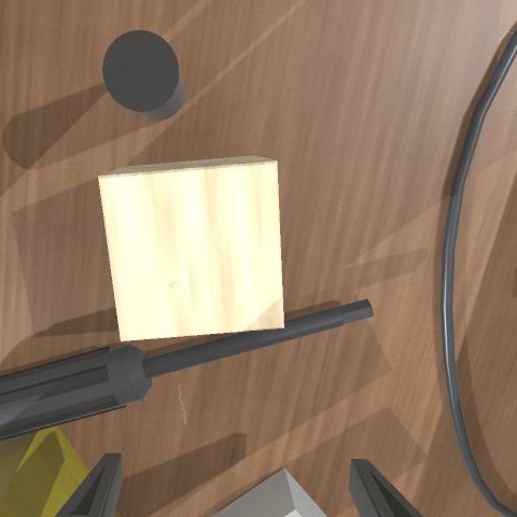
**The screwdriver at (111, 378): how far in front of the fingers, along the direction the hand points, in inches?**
0.6 in.

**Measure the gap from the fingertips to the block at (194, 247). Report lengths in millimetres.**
69 mm.

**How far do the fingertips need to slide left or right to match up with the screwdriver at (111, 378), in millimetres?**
Left by 38 mm.

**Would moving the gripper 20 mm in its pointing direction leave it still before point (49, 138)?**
Yes.

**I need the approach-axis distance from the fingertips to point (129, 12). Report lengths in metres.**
0.032 m.

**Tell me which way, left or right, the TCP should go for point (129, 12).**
Left.

